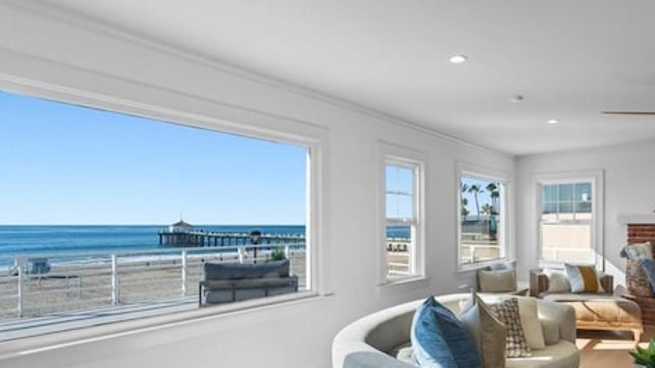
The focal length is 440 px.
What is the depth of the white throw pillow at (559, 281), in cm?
573.0
